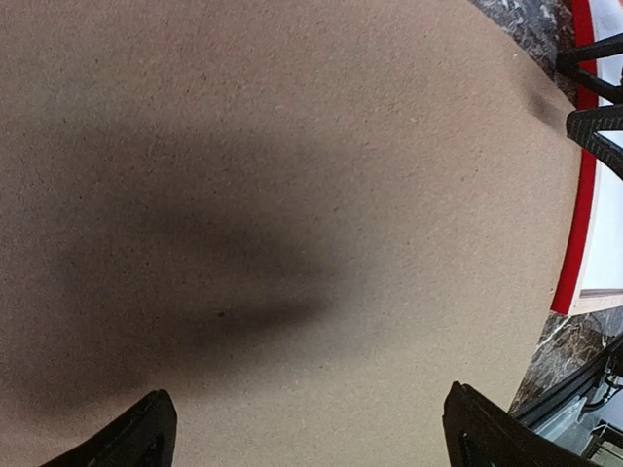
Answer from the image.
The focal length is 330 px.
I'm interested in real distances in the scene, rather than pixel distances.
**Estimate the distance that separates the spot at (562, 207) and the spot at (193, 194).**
0.235 m.

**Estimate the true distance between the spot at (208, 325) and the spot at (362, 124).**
0.091 m.

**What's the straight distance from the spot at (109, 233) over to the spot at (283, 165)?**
0.061 m.

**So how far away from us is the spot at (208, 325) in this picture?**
0.109 m.

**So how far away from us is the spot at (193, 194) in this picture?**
0.100 m.

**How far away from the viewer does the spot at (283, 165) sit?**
0.110 m.

